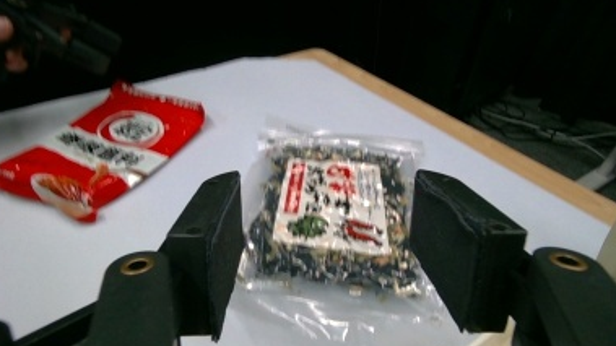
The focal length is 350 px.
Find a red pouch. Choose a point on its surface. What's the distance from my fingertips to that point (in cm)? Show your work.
Where the fingertips would meet: pixel (324, 192), depth ≈ 11.2 cm
Red pouch: pixel (90, 161), depth ≈ 38.1 cm
Forward = object depth - fingertip depth = 38.1 - 11.2 = 26.9 cm
Right of the fingertips ≈ -23.3 cm
Down from the fingertips ≈ -1.8 cm
Distance = √(forward² + right² + down²) = √(26.9² + (-23.3)² + (-1.8)²) = 35.6 cm
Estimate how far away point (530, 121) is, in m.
1.79
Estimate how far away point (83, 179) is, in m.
0.35
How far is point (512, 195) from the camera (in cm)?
37.4
